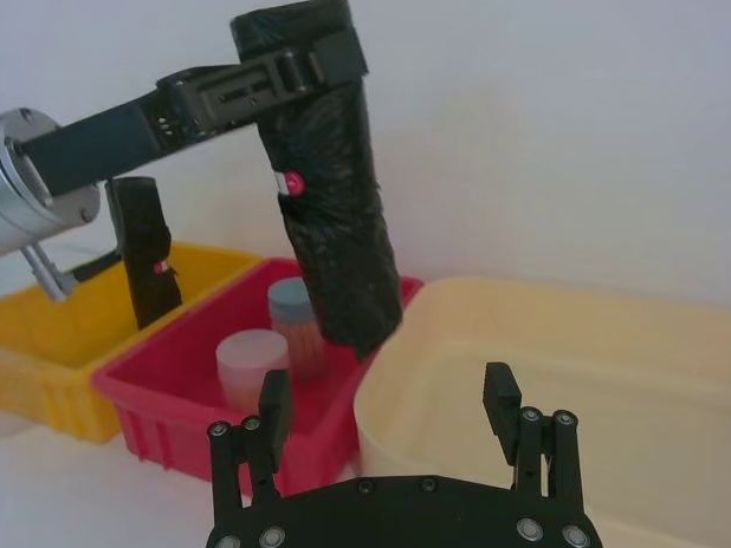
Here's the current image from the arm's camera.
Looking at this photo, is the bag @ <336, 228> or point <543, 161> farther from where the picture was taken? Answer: Point <543, 161>
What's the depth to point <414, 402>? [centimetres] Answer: 39.7 cm
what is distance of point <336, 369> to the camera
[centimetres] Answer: 44.2 cm
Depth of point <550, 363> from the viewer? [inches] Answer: 17.5 in
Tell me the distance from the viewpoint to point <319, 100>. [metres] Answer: 0.194 m
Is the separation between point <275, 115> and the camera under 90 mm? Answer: No
